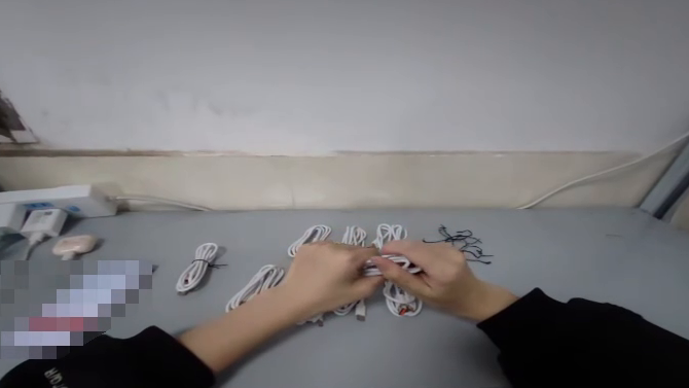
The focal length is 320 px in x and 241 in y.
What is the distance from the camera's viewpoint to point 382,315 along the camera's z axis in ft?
1.019

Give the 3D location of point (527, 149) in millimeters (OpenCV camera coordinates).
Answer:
(306, -95, 555)

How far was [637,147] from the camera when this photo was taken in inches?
21.45

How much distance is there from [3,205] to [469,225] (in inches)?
26.74

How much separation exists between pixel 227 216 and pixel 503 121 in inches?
19.52

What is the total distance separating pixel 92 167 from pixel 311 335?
0.496 metres

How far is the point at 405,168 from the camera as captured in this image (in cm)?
55.7

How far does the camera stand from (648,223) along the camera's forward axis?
54.5 cm

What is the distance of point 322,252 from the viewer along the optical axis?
0.903 feet

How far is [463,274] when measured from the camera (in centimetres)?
24.4

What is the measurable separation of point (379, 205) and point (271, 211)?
194 mm

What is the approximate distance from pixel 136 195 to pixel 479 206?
59.8 cm

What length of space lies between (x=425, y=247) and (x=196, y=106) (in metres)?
0.437

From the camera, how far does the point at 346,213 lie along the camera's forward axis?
1.871ft

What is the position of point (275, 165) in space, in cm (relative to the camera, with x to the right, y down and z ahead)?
(-11.1, -5.8, 54.5)

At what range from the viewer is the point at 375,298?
32.8cm

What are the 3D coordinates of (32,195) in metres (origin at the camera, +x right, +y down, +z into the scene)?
(-0.451, 0.006, 0.484)

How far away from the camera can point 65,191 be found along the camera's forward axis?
494mm
